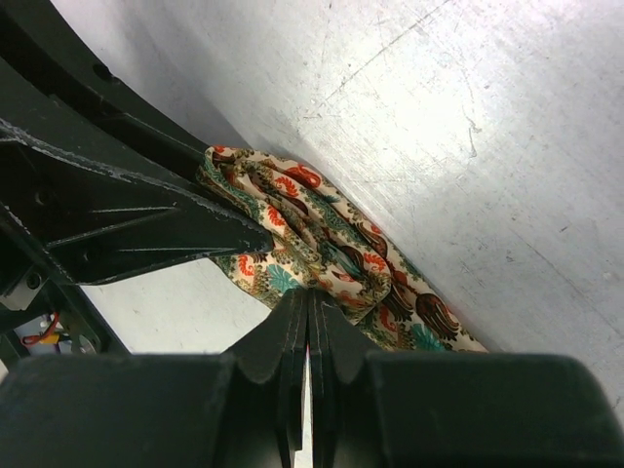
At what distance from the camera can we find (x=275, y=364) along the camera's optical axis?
0.237 feet

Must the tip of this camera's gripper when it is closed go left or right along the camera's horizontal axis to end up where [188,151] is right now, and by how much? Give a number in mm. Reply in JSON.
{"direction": "left", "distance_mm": 42}

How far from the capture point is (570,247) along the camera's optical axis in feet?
0.348

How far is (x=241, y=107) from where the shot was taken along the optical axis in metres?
0.158

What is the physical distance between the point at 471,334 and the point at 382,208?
0.054 m

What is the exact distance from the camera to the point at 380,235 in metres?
0.140

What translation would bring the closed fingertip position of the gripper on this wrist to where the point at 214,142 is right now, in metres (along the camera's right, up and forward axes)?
(-0.040, 0.060, 0.025)

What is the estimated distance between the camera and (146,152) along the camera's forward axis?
0.462 ft

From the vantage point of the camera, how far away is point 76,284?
14.8 centimetres

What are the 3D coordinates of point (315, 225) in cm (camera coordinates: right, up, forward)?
(0.2, 0.3, 13.8)

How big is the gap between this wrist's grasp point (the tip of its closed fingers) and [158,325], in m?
0.179

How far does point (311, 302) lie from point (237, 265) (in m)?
0.046

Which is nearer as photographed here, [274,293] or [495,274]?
[495,274]

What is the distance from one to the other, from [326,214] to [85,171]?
0.268ft

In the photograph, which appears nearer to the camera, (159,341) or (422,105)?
(422,105)

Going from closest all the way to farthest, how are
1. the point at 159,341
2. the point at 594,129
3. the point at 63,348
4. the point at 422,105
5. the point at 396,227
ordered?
the point at 594,129 → the point at 422,105 → the point at 396,227 → the point at 159,341 → the point at 63,348

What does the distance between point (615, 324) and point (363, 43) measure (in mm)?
110

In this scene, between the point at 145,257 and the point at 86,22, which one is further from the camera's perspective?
the point at 86,22

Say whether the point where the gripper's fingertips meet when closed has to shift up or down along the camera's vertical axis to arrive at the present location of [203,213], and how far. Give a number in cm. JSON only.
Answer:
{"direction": "up", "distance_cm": 2.6}

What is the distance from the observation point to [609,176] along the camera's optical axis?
9.5cm

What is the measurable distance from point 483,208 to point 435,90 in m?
0.038

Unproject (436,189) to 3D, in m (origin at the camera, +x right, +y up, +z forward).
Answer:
(0.040, 0.014, 0.123)

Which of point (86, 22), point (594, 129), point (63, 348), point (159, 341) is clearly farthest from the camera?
point (63, 348)

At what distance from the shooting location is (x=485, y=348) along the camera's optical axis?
5.22 inches

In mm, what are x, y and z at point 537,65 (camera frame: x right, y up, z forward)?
(57, 42, 96)

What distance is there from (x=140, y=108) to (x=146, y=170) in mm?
27

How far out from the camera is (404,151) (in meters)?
0.124
